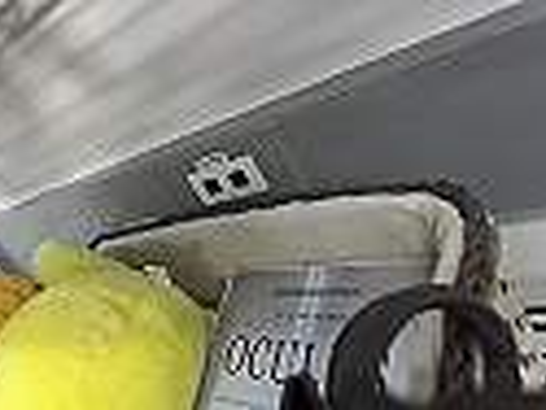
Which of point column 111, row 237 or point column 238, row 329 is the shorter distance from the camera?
Point column 238, row 329.
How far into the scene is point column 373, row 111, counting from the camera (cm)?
25.2 centimetres.
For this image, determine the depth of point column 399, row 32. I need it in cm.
26.1 centimetres.
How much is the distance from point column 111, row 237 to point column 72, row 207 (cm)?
8.7 centimetres.
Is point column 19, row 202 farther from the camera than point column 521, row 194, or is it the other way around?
Point column 19, row 202.
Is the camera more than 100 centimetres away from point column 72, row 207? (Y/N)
N.
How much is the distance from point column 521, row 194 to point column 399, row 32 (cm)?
13.4 centimetres.
